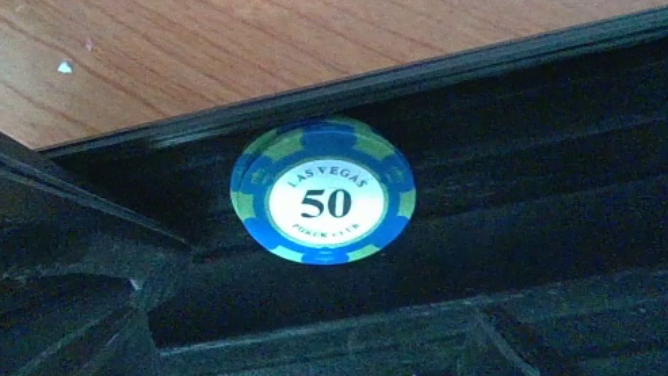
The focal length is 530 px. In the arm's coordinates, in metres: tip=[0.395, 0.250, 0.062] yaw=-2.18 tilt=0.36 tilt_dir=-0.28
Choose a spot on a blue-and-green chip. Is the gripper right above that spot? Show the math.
Blue-and-green chip: pixel (324, 193)
Where the gripper would land: (325, 267)
Offset right in the image ~ 0.001 m
Offset up in the image ~ 0.020 m
Image right, in the arm's axes = (cos(yaw), sin(yaw)) = (cos(-2.18), sin(-2.18)) = (-0.572, -0.820)
Image up, in the arm's axes = (-sin(yaw), cos(yaw)) = (0.820, -0.572)
Move = offset right * image right + offset up * image up = 0.001 * (-0.572, -0.820) + 0.020 * (0.820, -0.572) = (0.016, -0.012) m
Goal = tip + move = (0.395, 0.250) + (0.016, -0.012) = (0.411, 0.238) m
Distance to move = sqrt(0.016**2 + (-0.012)**2) = 0.02000 m
Lined up (within 0.02 m)? 0.02000 >= 0.02, so no
